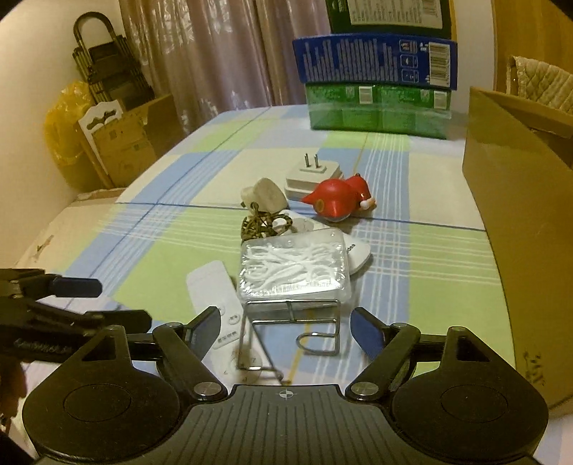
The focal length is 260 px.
how far pixel [242, 390] from pixel [107, 351]
A) 9 centimeters B) 3 centimeters C) 5 centimeters
-> C
How far are pixel [321, 353] and pixel [188, 169] from each other?
A) 41 centimeters B) 73 centimeters
-> A
which is deeper pixel [464, 205] or pixel [278, 30]
A) pixel [278, 30] B) pixel [464, 205]
-> A
Checking: how far is pixel [321, 353] from my camera right now?
A) 18 centimeters B) 26 centimeters
-> A
Note to self: check how much farther pixel [188, 169] is from the camera than pixel [107, 351].
A) 140 centimeters B) 266 centimeters C) 74 centimeters D) 39 centimeters
-> D
I need to know which of pixel [328, 277] and pixel [242, 390] is farther from the camera.
A) pixel [328, 277] B) pixel [242, 390]
-> A
If you stretched a string from pixel [278, 30] straight to pixel [328, 277], how long would it be?
A) 145 centimeters B) 273 centimeters
-> A
